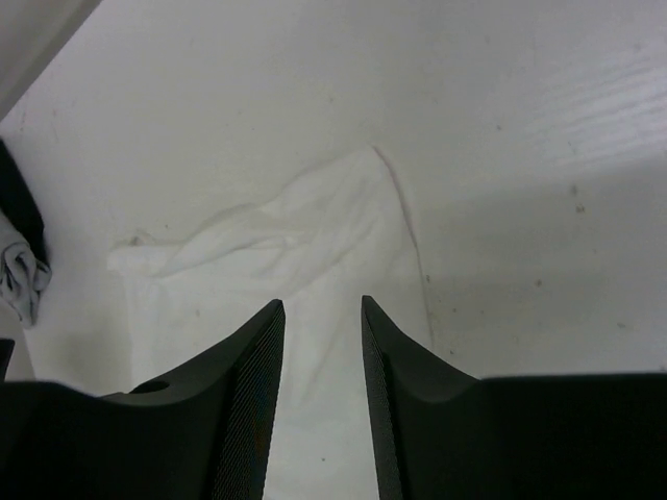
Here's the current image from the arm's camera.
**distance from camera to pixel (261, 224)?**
27.3 centimeters

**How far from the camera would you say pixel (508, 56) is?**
16.9 centimeters

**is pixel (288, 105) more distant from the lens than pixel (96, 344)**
nope

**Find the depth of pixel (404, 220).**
21.1 centimeters

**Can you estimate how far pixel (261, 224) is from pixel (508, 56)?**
17.1 centimeters

